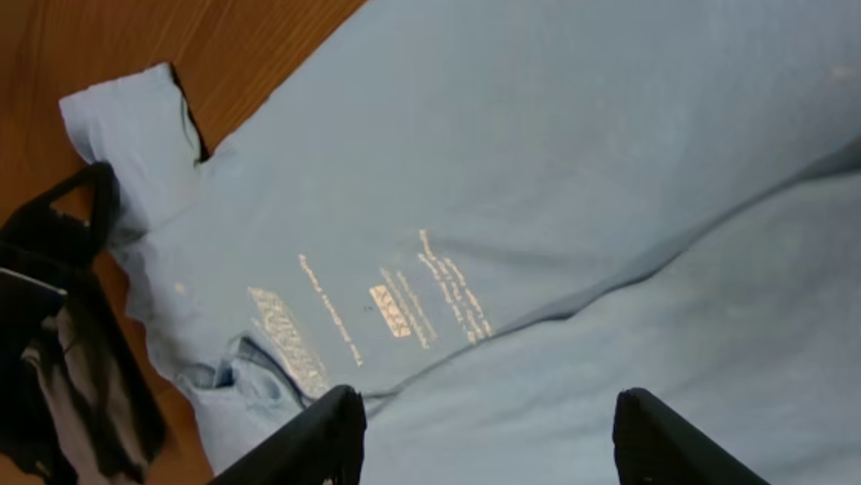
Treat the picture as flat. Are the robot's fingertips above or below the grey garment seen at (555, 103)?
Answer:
below
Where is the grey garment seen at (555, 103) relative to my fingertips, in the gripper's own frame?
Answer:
3.3 centimeters to the right, 2.5 centimeters up and 18.2 centimeters forward
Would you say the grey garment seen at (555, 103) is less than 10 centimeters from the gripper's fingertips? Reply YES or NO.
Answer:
NO
